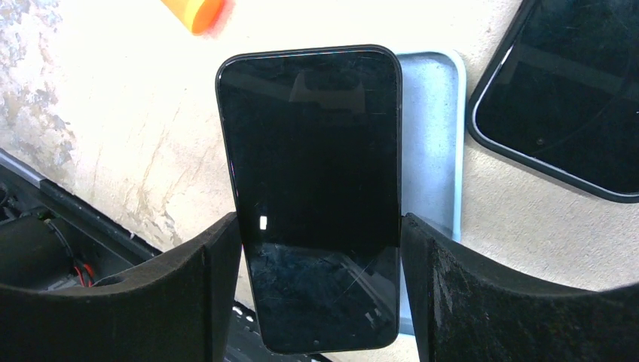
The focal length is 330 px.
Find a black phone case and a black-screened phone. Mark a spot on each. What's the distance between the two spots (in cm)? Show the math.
Black phone case: at (569, 181), depth ≈ 12.5 cm
Black-screened phone: at (309, 102), depth ≈ 12.3 cm
Offset across the image ≈ 10.5 cm
Depth offset = 12.5 - 12.3 = 0.2 cm
Straight-line distance = √(offset across the image² + depth offset²) = √(10.5² + 0.2²) = 10.5 cm
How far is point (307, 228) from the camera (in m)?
0.141
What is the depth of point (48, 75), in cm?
23.3
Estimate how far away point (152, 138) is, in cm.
21.7
